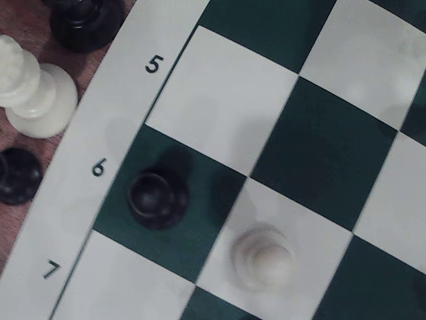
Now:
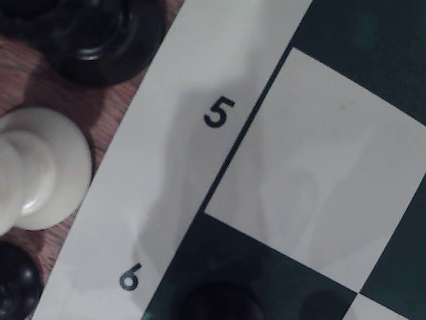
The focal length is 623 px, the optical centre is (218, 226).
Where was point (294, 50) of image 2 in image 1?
[199, 27]
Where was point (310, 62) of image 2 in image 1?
[210, 33]
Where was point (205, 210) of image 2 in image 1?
[146, 122]
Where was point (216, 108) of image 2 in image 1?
[152, 61]
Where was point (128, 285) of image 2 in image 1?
[98, 173]
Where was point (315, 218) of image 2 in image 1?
[215, 127]
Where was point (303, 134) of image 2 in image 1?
[206, 76]
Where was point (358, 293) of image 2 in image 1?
[248, 176]
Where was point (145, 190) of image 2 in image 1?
[110, 112]
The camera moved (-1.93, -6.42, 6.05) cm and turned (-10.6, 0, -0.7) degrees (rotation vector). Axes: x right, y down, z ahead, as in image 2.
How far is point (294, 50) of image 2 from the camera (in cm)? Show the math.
In image 1: (199, 27)
Lens distortion: too large to triangulate
Estimated depth ≈ 11.6 cm
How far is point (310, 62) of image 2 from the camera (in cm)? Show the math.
In image 1: (210, 33)
Lens distortion: too large to triangulate
Estimated depth ≈ 11.6 cm
